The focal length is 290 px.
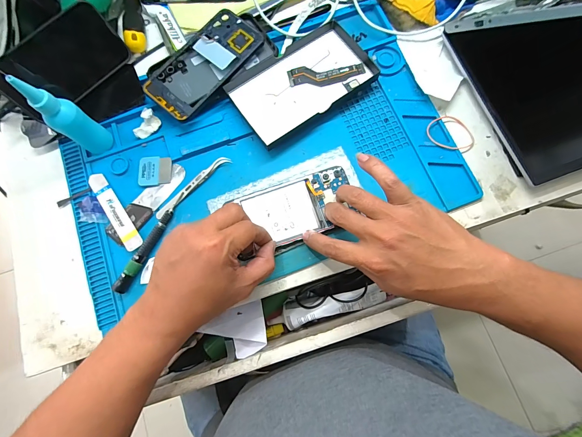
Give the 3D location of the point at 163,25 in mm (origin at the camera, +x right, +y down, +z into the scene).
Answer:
(-181, -275, 406)

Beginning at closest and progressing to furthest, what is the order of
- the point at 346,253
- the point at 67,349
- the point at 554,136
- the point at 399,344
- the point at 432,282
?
the point at 432,282 → the point at 346,253 → the point at 67,349 → the point at 399,344 → the point at 554,136

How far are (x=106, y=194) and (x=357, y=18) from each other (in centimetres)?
41.5

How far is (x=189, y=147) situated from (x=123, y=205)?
0.356 feet

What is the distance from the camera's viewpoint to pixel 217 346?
1.244ft

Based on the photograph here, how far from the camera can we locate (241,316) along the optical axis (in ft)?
1.191

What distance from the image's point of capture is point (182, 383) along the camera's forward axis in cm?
33.4

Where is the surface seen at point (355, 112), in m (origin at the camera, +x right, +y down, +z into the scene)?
(0.087, -0.142, 0.381)

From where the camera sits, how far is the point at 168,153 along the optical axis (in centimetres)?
36.9

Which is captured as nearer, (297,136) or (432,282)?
(432,282)

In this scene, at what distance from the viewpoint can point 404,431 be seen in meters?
0.237

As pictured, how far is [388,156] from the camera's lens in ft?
1.200

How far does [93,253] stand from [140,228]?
2.58 inches

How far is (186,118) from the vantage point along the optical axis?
13.88 inches

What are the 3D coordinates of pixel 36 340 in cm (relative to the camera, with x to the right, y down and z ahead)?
(-29.2, 14.1, 32.8)

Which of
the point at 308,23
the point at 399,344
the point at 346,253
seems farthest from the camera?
the point at 399,344

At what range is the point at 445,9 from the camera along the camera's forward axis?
409 millimetres

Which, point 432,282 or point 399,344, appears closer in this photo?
point 432,282

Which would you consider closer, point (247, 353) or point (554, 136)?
point (247, 353)

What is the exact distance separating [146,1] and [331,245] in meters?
0.442

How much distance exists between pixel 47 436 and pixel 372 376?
11.20 inches

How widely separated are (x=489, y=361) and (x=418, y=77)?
1.034 metres

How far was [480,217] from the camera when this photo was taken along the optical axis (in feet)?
1.131
